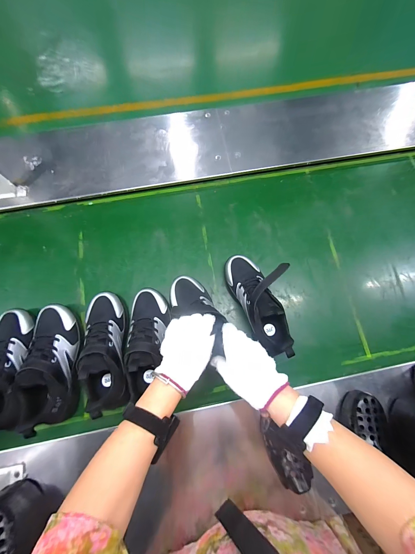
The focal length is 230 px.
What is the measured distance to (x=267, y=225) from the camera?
65.0 cm

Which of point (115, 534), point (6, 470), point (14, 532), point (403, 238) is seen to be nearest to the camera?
point (115, 534)

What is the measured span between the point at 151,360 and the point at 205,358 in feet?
0.402

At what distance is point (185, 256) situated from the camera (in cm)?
61.9

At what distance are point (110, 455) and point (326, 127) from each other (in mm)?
933

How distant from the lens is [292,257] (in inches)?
25.02

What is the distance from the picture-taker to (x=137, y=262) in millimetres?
611

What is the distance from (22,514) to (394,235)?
3.393 feet

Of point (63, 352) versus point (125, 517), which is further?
point (63, 352)

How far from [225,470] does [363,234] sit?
2.287 ft

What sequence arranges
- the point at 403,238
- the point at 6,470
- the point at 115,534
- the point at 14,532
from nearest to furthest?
the point at 115,534 < the point at 14,532 < the point at 6,470 < the point at 403,238

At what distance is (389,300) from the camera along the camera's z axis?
60.0 centimetres

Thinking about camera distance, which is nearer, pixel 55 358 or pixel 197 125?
pixel 55 358

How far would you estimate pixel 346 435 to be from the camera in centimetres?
28.1

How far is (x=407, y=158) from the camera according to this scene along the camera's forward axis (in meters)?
0.720

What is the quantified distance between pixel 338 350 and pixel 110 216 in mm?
692

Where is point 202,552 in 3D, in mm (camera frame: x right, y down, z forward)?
(-8, 411, 346)

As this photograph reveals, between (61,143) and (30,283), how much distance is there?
41.0 cm

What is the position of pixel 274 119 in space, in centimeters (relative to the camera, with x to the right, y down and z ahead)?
(20.9, -49.4, 72.8)

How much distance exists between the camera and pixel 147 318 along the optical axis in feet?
1.676

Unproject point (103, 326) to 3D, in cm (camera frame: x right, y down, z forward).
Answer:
(-22.4, 10.6, 50.2)

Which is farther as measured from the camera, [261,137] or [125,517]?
[261,137]

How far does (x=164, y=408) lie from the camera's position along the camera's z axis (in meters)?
0.334
